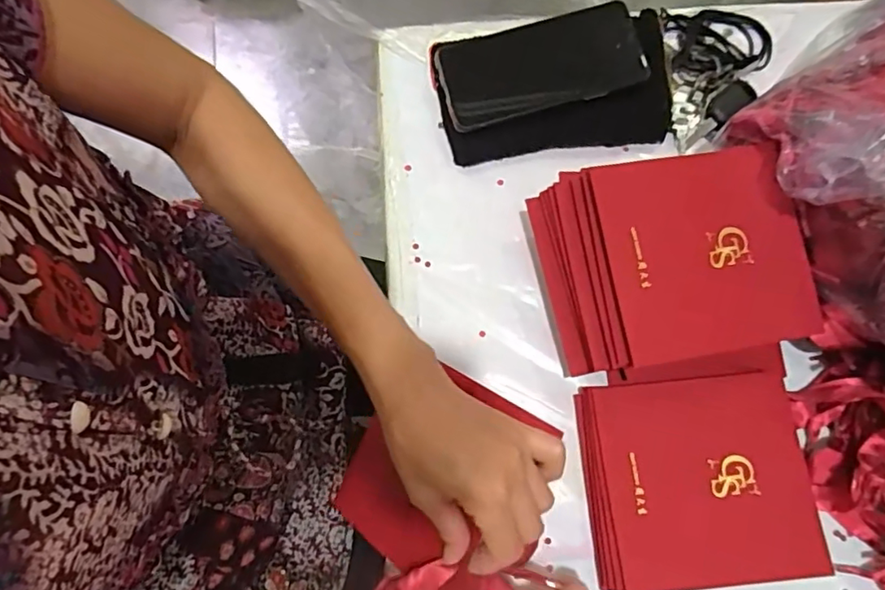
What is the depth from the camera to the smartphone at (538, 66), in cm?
47.5
